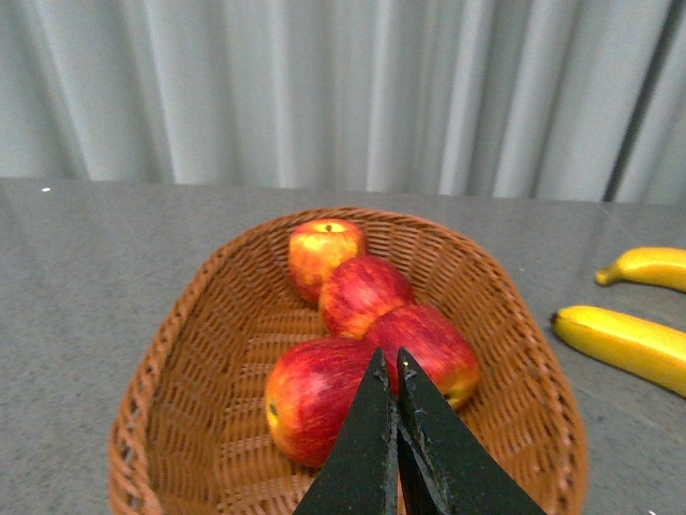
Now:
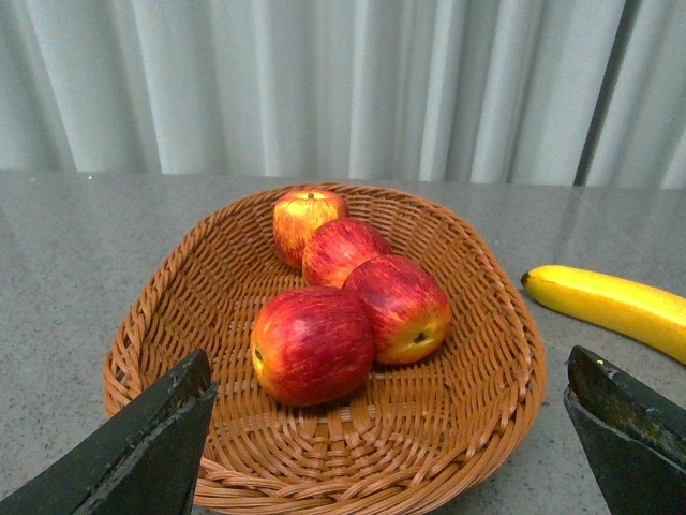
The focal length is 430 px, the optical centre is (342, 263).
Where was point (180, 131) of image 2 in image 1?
[194, 140]
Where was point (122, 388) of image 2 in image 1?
[127, 470]
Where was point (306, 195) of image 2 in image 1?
[323, 227]
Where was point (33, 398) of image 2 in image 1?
[40, 449]
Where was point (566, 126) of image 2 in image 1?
[597, 138]
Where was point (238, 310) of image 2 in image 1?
[251, 350]
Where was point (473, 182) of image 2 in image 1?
[496, 197]
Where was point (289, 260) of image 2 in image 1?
[305, 295]
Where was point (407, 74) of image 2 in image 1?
[430, 83]
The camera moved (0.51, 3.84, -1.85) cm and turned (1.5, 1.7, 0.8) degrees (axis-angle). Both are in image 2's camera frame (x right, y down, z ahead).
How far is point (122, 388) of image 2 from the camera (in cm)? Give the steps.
Same point in image 1: (127, 470)
Lens distortion: small
Without the rotation = (127, 470) rotated by (-1.5, -1.7, -0.8) degrees = (111, 491)
Parallax in y = 491 - 388 = 103 px
Pixels from centre = 491 - 263 = 228 px
Depth = (focal length * move down - pixels from centre * move ahead) / parallax = (430 * 3.84 - 228 * (-1.85)) / 103 = (1651.2 - (-421.8)) / 103 = 2073 / 103 = 20.1 cm
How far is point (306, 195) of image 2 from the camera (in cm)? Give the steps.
Same point in image 1: (323, 227)
Lens distortion: small
Without the rotation = (323, 227) rotated by (-1.5, -1.7, -0.8) degrees = (310, 239)
Parallax in y = 239 - 195 = 44 px
Pixels from centre = 239 - 263 = -24 px
Depth = (focal length * move down - pixels from centre * move ahead) / parallax = (430 * 3.84 - (-24) * (-1.85)) / 44 = (1651.2 - 44.4) / 44 = 1606.8 / 44 = 36.5 cm
